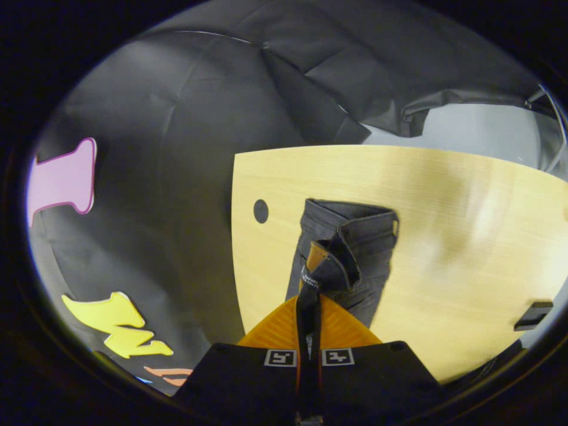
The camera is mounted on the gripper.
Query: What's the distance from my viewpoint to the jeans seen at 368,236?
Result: 217 mm
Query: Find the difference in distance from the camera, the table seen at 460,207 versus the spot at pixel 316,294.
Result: 35 mm
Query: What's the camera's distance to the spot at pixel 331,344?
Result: 71 mm
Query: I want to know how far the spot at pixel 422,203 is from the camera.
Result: 202 mm
